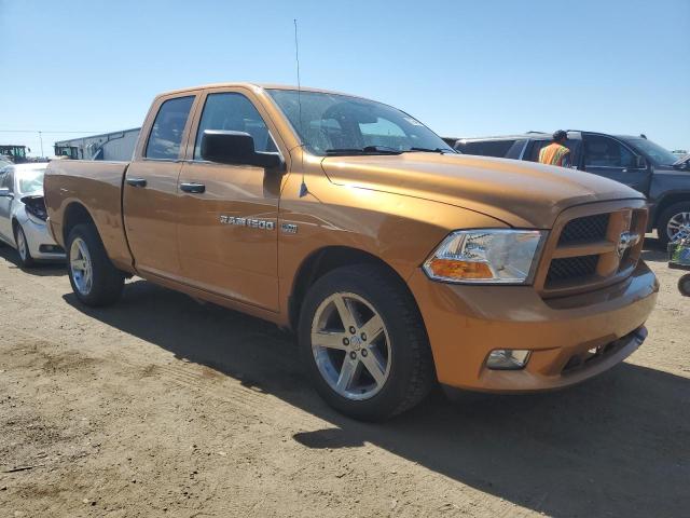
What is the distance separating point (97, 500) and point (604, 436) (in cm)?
255

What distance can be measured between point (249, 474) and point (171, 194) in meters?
2.29

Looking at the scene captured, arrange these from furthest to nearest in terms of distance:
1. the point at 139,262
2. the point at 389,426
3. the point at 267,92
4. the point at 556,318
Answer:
1. the point at 139,262
2. the point at 267,92
3. the point at 389,426
4. the point at 556,318

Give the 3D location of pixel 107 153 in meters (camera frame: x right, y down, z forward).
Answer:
(-8.79, -3.89, 20.97)

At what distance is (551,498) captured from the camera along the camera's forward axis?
250 cm

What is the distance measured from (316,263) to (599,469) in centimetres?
182

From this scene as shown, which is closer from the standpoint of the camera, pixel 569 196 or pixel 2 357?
pixel 569 196

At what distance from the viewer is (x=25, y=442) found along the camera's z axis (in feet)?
9.64

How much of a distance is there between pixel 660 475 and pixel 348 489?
1482 mm

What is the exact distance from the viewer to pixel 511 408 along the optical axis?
338cm

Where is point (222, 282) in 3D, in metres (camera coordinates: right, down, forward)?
(-0.84, 0.16, 3.88)

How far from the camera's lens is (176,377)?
12.6 feet

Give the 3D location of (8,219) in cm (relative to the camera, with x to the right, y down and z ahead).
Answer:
(-490, -57, 825)

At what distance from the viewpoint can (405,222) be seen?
278cm

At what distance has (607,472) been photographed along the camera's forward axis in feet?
8.89

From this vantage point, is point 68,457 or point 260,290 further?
point 260,290

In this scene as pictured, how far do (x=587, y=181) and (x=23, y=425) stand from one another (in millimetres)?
3387

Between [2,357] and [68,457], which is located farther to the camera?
[2,357]

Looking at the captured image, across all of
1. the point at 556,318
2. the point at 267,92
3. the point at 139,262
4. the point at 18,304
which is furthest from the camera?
the point at 18,304

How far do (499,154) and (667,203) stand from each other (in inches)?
117

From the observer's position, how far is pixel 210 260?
3.93 m

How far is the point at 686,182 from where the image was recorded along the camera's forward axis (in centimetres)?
910

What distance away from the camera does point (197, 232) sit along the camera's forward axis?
398 centimetres
